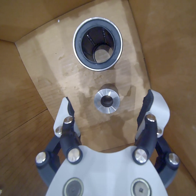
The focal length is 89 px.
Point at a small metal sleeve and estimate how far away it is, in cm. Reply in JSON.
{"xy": [107, 101], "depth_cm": 13.5}
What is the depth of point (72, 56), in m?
0.16
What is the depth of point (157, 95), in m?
0.09
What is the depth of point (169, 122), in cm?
13.6
